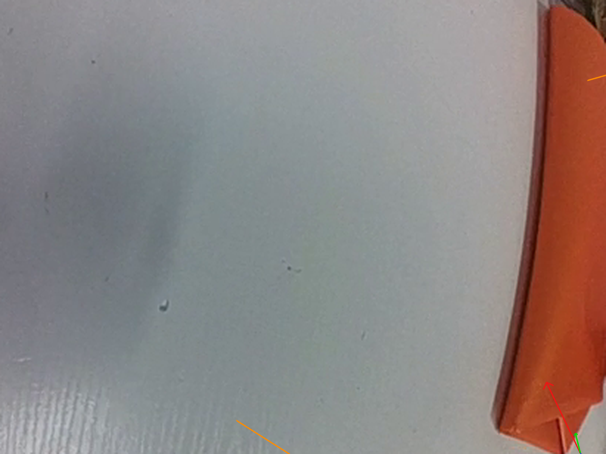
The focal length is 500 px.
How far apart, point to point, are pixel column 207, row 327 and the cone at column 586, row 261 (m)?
0.301 m.
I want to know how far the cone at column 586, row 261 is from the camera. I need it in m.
0.350 m.
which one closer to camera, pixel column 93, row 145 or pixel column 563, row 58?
Pixel column 93, row 145.
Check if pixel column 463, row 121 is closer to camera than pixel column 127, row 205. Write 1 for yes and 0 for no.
0
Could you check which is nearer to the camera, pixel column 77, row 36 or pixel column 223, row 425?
Pixel column 77, row 36.
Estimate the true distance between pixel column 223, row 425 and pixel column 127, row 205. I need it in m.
0.102 m.
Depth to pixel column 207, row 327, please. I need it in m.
0.202 m.
